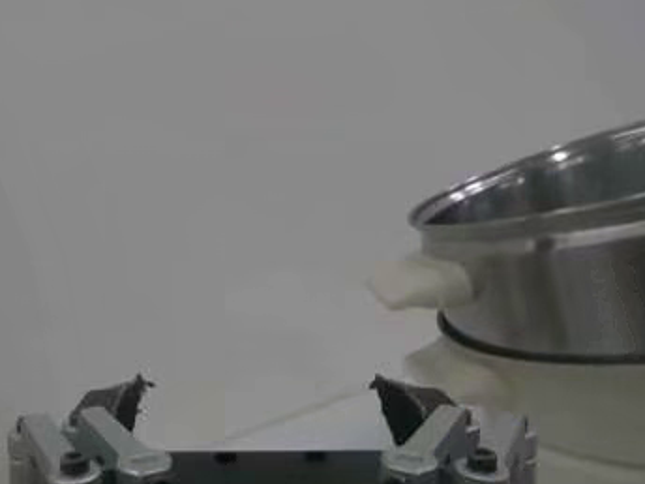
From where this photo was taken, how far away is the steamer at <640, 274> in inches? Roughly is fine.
about 11 inches
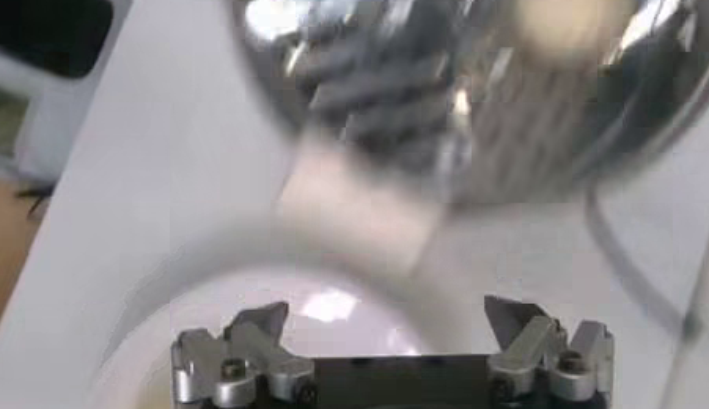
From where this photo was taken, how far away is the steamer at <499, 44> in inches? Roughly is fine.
about 13 inches
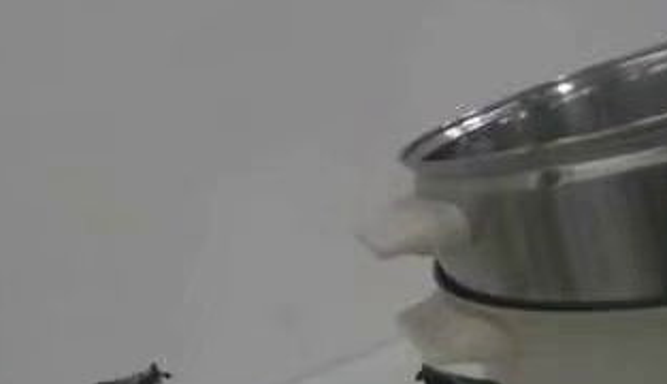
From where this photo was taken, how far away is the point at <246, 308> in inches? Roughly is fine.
about 27 inches
